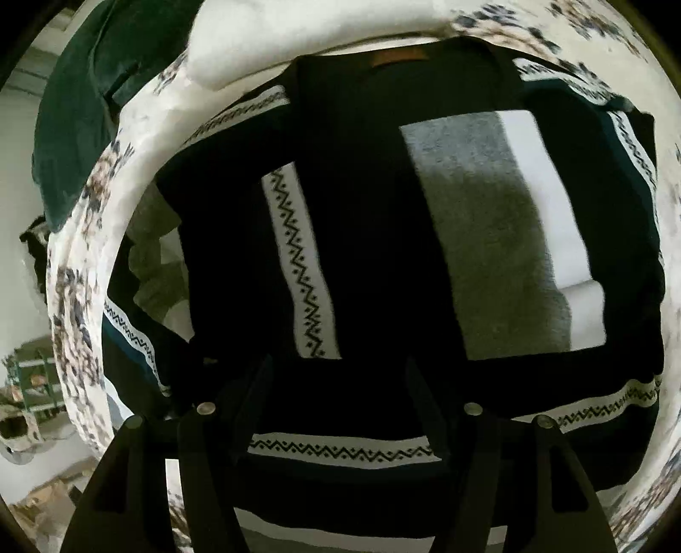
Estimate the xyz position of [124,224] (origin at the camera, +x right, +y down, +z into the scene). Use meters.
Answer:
(-0.277, -0.082, 0.241)

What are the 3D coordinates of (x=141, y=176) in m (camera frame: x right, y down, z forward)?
(-0.252, -0.142, 0.234)

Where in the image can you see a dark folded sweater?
(362, 213)

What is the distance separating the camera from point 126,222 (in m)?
0.240

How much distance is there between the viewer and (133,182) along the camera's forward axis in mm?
238

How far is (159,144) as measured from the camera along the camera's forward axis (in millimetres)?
226

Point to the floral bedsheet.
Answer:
[85, 298]

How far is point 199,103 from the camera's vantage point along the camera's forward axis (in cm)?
21.0

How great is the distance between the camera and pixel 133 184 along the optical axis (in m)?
0.238

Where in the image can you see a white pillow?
(256, 43)

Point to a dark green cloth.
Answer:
(85,106)

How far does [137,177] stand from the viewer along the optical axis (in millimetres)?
237

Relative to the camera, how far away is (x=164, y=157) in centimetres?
22.2

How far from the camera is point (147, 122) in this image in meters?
0.239
